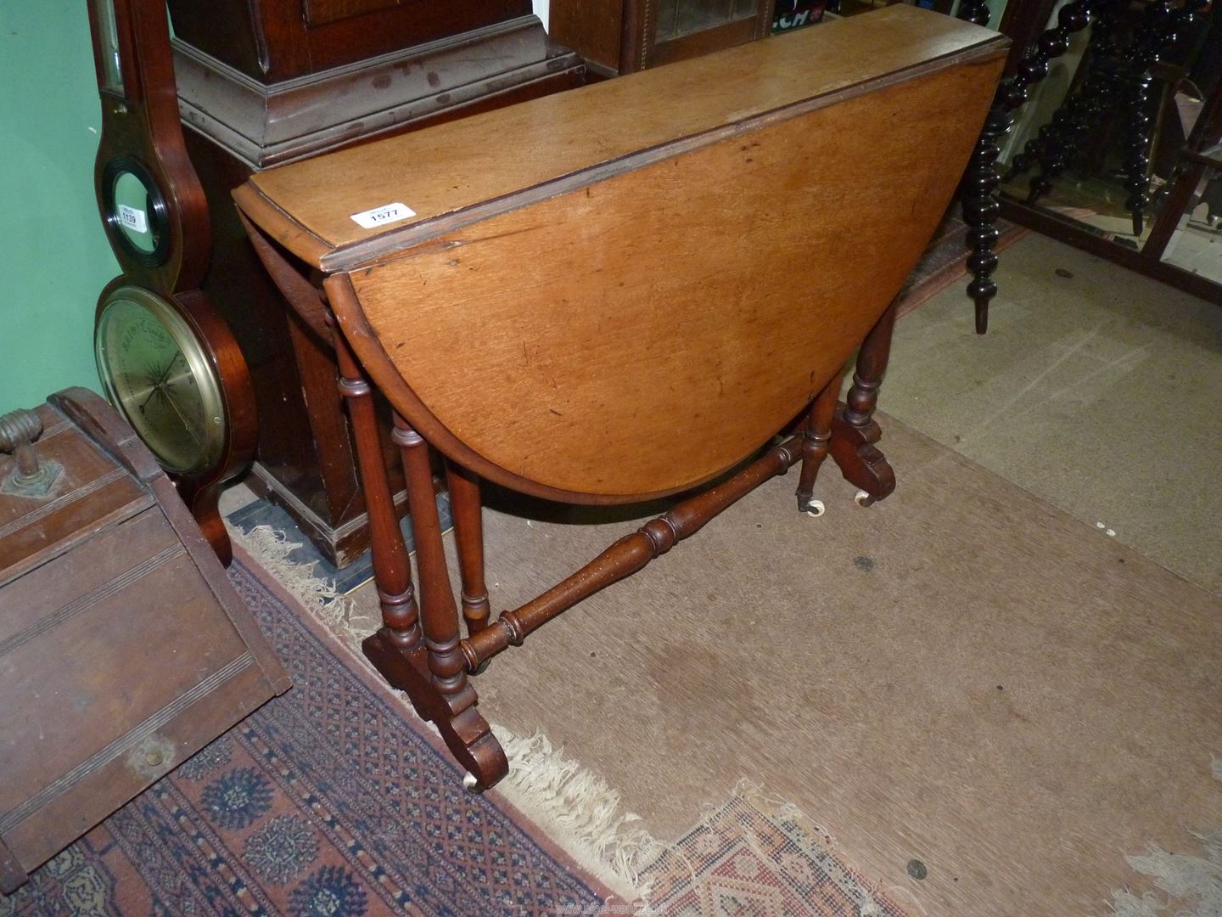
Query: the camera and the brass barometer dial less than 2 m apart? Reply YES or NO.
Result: YES
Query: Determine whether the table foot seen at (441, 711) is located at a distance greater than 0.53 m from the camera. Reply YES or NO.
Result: YES
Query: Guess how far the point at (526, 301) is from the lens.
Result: Around 1.02 m
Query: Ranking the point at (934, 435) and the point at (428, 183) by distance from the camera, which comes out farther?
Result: The point at (934, 435)
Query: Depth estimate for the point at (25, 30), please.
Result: Around 1.21 m
